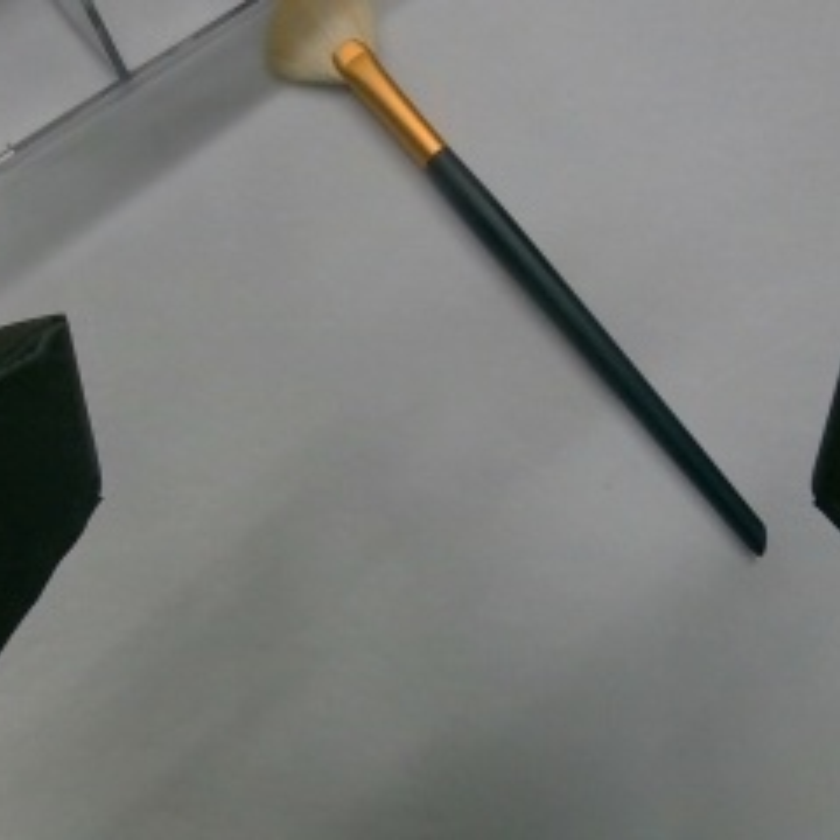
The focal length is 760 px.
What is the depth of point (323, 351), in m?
0.165
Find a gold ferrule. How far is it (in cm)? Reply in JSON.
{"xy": [358, 64], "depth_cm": 17.5}
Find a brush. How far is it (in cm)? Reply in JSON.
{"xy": [313, 54], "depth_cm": 17.8}
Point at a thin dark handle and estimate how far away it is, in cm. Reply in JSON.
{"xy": [460, 187], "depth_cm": 17.0}
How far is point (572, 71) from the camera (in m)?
0.182
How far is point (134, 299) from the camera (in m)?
0.167
